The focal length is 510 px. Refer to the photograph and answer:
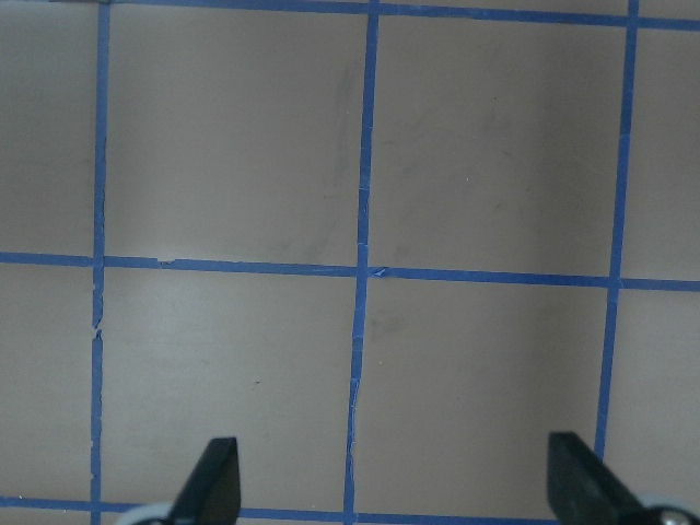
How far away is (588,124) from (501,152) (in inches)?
3.31

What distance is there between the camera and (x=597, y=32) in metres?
0.46

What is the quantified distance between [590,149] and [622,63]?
0.269ft

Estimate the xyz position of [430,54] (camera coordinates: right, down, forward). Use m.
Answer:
(0.071, -0.190, 0.460)

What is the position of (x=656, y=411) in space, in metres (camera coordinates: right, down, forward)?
(0.292, 0.141, 0.484)

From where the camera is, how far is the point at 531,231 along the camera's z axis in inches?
18.58

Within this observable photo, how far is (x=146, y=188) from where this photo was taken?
1.531 ft

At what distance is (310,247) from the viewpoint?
0.47 meters

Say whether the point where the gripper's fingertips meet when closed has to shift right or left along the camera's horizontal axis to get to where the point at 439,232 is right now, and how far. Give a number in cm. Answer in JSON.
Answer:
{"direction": "right", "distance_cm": 6.9}

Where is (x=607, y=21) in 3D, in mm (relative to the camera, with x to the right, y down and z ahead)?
(232, -221, 459)

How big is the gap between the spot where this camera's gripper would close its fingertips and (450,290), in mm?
327

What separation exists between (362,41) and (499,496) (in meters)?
0.45

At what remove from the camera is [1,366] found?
475 mm

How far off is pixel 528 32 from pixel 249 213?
0.30 metres

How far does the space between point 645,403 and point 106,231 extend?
0.53m

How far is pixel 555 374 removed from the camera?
481mm

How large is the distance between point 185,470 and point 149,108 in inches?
13.42

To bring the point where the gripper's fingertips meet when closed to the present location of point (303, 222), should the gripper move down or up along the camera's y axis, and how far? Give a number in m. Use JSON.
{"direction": "up", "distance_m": 0.096}

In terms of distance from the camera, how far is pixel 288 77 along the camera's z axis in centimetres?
46.1

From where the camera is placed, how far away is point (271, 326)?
47.6cm

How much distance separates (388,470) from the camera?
0.49 metres

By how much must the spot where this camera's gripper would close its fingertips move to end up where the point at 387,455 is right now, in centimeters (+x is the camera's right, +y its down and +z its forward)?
(2.2, 12.5, 32.5)
